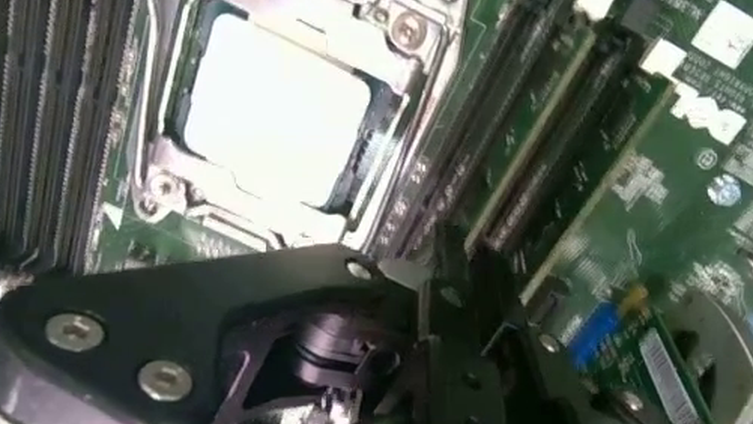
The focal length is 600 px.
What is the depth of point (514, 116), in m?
0.159
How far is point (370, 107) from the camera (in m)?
0.156
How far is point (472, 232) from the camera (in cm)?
17.3
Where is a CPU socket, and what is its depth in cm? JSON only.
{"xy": [296, 75], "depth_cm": 15.2}
